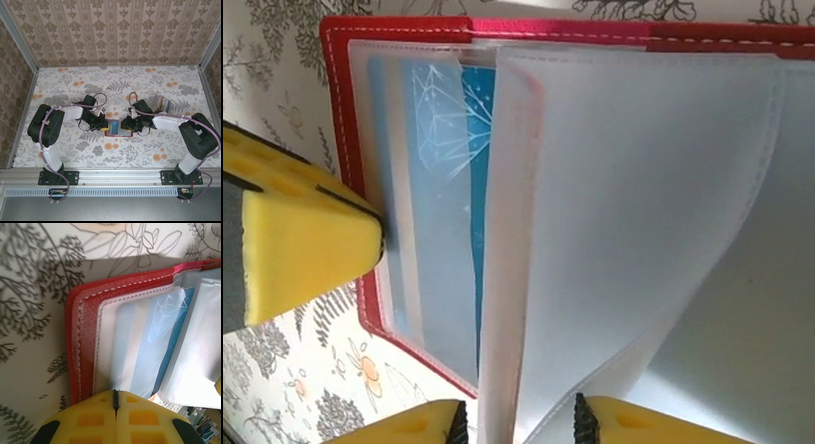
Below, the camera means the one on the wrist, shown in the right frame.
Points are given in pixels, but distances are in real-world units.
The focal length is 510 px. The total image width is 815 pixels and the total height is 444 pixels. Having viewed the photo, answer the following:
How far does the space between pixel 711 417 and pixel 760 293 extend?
30mm

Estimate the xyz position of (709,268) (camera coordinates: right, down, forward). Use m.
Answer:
(0.035, 0.009, 0.095)

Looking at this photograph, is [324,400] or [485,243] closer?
[485,243]

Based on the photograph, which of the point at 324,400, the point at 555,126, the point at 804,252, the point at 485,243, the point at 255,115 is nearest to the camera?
the point at 804,252

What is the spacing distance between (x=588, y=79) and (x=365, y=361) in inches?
5.97

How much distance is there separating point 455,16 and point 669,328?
8.5 cm

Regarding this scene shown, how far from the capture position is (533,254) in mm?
121

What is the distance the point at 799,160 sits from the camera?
0.082 m

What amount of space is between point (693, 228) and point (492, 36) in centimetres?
6.1

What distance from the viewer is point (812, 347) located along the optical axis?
8.7 centimetres

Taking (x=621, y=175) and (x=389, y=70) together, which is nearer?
(x=621, y=175)

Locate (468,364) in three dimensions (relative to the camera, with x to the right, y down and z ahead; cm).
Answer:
(-1.4, 4.1, 14.7)

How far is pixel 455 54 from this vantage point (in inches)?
4.75

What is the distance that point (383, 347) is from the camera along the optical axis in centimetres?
19.0

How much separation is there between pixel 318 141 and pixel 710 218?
0.464 feet

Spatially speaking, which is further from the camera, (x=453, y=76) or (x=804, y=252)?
(x=453, y=76)

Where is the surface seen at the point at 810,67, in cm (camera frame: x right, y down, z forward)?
(4.4, -2.3, 7.8)

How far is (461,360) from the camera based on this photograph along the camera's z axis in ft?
0.489

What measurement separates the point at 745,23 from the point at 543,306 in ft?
0.240

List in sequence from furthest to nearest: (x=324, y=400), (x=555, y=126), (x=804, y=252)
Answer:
(x=324, y=400) > (x=555, y=126) > (x=804, y=252)

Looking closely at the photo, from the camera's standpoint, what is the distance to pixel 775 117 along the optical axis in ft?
0.269

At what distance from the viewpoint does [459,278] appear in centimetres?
13.9

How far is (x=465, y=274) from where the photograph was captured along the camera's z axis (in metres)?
0.137
